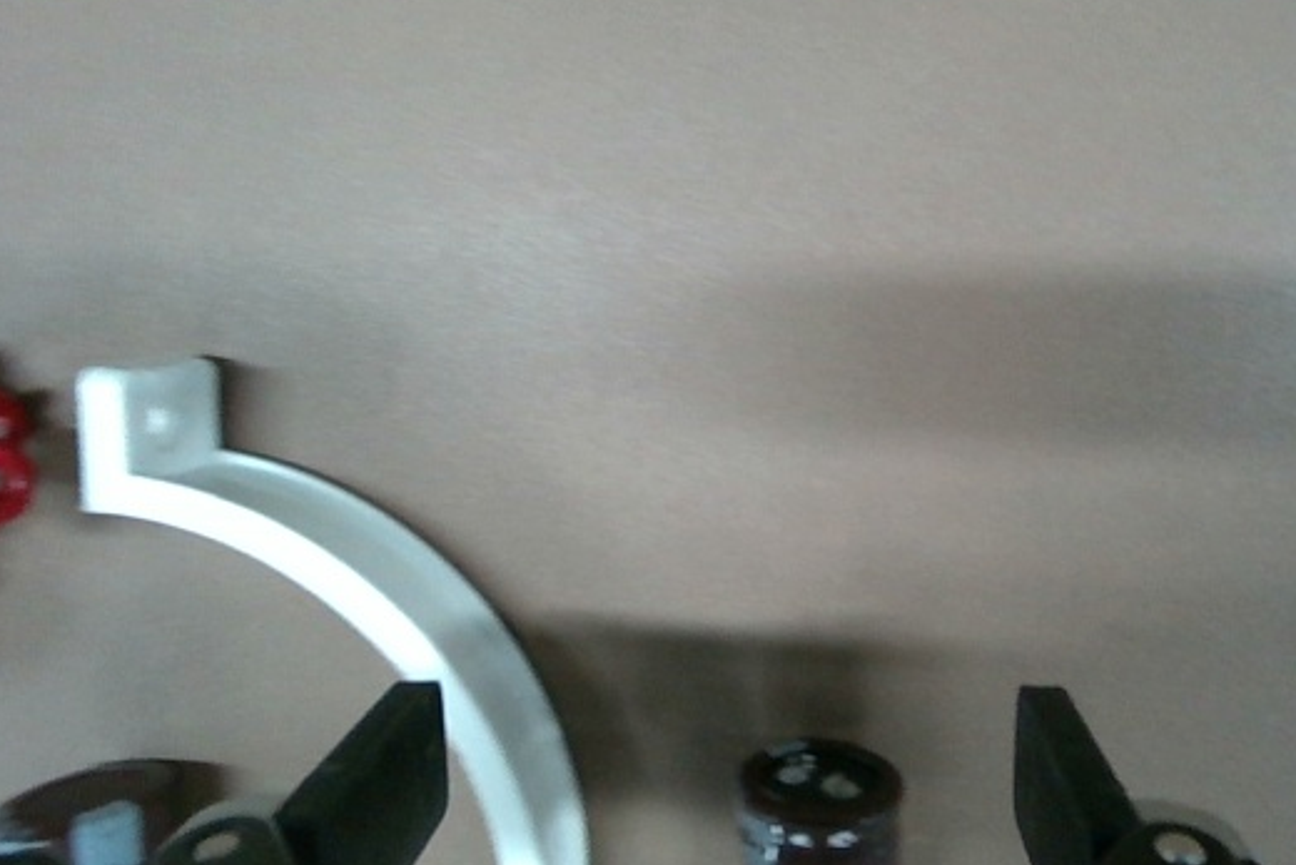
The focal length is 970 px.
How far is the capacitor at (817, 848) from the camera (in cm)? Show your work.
Physical size: about 2.6 cm
Edge pixels: (743, 848), (895, 848)
Apparent size = 895 - 743 = 152 px
Depth = focal length * physical size / apparent size = 970 * 2.6 / 152 = 16.6 cm
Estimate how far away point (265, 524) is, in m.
0.166
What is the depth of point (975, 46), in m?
0.171
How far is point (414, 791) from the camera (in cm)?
14.0
